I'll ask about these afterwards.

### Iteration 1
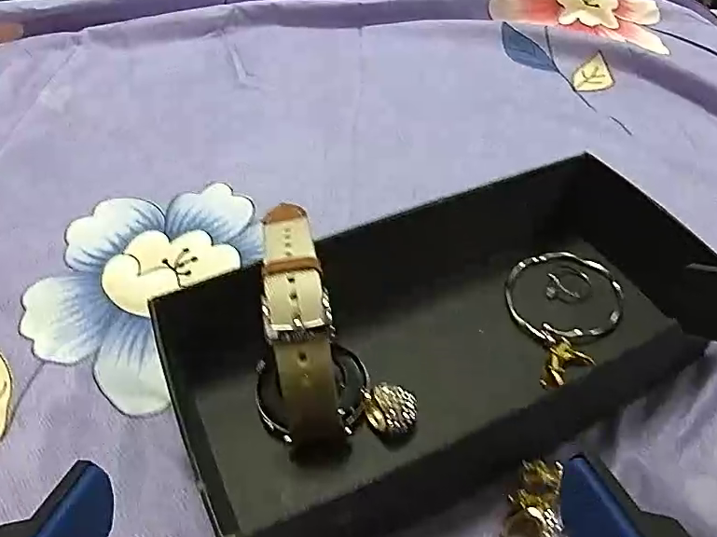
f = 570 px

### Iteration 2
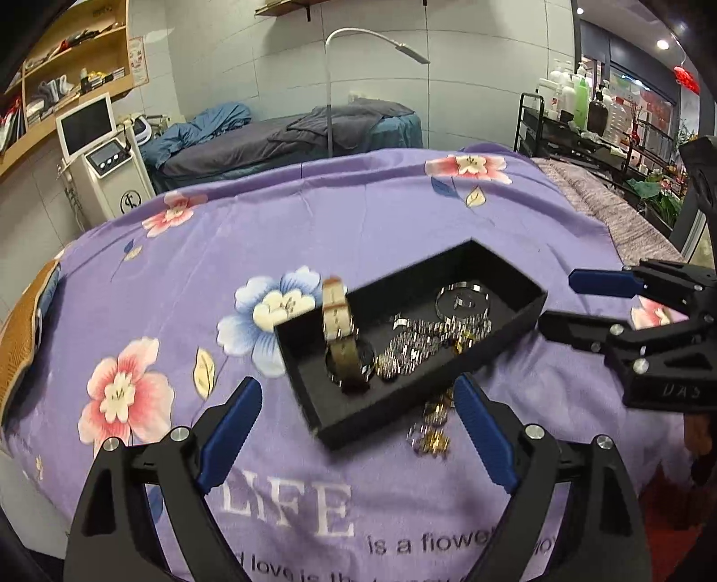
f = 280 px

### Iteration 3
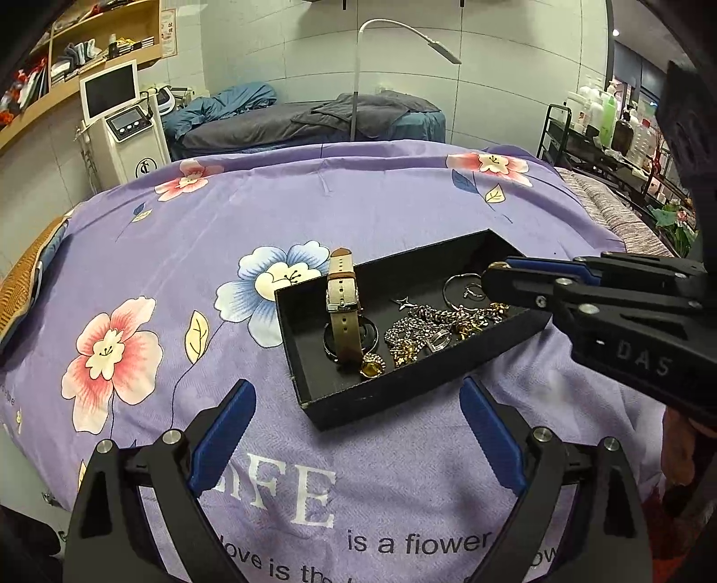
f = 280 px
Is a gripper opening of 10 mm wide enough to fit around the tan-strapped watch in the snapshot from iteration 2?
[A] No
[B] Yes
A
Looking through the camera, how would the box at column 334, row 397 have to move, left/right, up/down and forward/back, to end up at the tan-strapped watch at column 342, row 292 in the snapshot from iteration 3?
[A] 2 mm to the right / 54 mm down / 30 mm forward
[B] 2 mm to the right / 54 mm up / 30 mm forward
B
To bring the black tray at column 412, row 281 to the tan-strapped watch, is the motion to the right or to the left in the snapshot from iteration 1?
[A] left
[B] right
A
